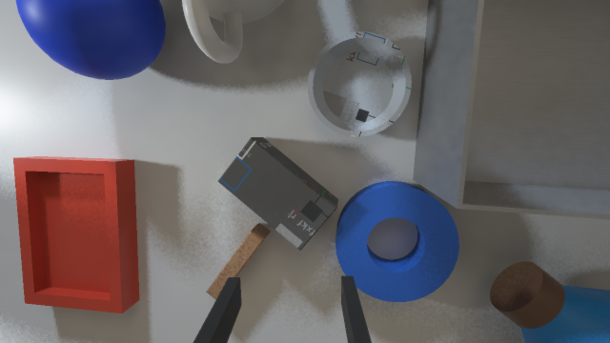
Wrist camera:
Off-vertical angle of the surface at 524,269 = 0°
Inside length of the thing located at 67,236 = 8.4 centimetres
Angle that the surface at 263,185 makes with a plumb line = 90°
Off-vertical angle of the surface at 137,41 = 13°
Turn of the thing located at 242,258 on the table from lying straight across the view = 54°
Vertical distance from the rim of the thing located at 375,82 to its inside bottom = 1.0 centimetres
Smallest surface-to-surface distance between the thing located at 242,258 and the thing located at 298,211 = 1.2 centimetres
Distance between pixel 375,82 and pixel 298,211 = 8.8 centimetres
